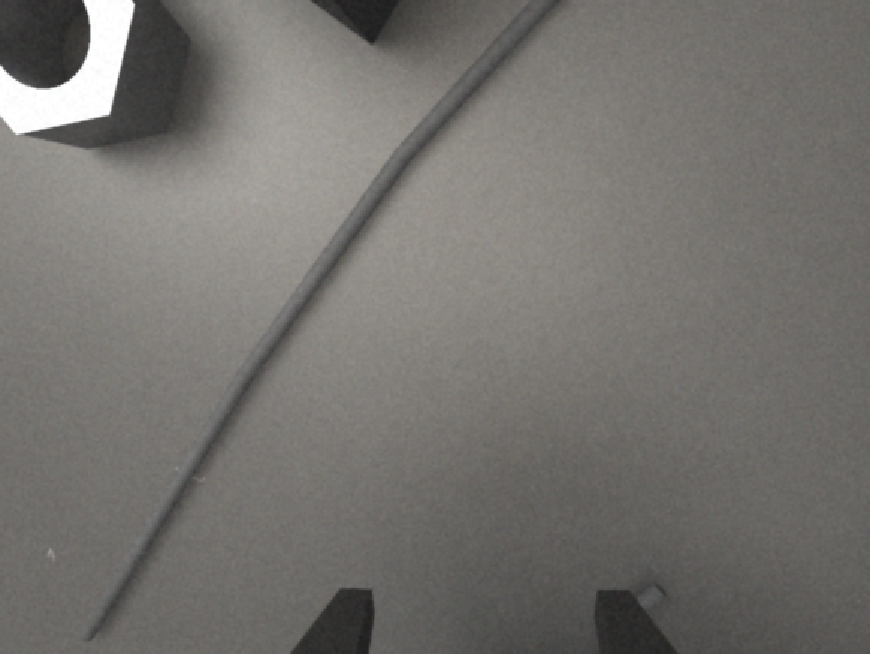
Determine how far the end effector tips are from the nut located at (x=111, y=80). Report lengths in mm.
132 millimetres.
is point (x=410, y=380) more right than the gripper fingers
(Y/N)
N.
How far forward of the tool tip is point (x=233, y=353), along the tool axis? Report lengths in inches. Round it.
2 inches.
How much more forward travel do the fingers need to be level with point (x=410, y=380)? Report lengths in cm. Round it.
5 centimetres.
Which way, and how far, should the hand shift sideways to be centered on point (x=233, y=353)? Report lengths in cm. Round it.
Left 6 centimetres.
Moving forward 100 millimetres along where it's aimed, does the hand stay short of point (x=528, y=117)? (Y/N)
N.
